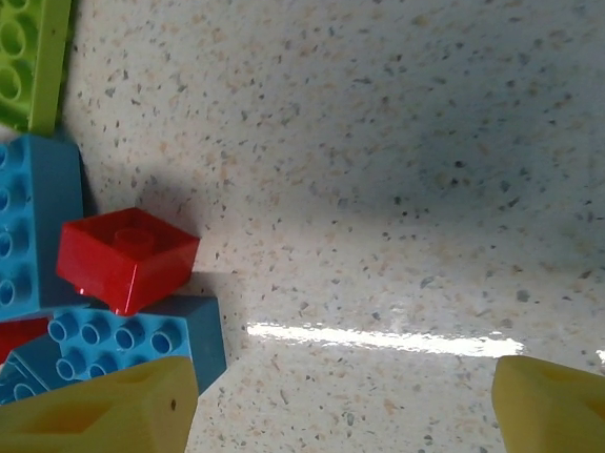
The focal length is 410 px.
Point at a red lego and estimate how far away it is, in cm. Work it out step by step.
Pixel: (126, 259)
Edges: (62, 229), (178, 286)
Span in pixels = sqrt((178 - 62)**2 + (286 - 229)**2) = 129 px
Actual span ~ 4.2 cm
Depth = focal length * actual span / span in pixels = 410 * 4.2 / 129 = 13.3 cm
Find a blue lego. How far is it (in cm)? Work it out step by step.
Pixel: (102, 343)
Edges: (53, 338), (222, 345)
Span in pixels = sqrt((222 - 53)**2 + (345 - 338)**2) = 169 px
Actual span ~ 6.5 cm
Depth = focal length * actual span / span in pixels = 410 * 6.5 / 169 = 15.8 cm
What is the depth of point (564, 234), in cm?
11.7
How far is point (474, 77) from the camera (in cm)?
11.5
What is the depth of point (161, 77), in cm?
14.5
